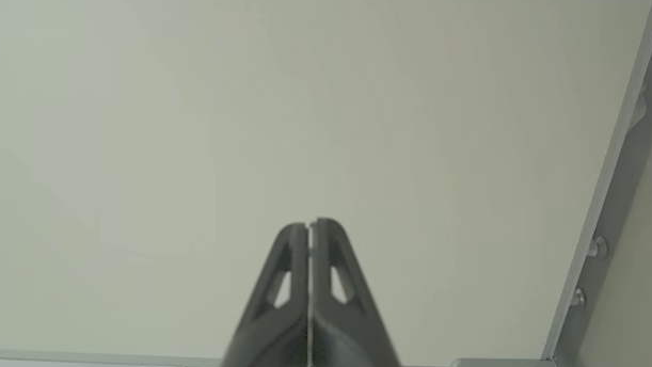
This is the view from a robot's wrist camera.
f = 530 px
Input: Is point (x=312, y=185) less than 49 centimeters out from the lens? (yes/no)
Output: No
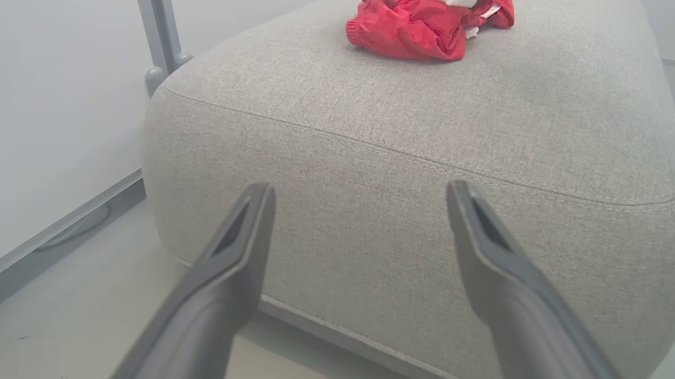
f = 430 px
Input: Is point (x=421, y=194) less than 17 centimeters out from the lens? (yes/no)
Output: No
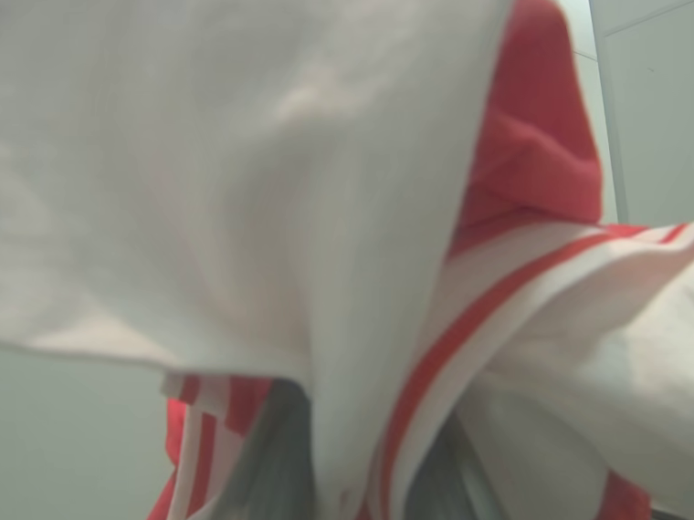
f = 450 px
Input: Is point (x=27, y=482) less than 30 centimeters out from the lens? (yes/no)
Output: No
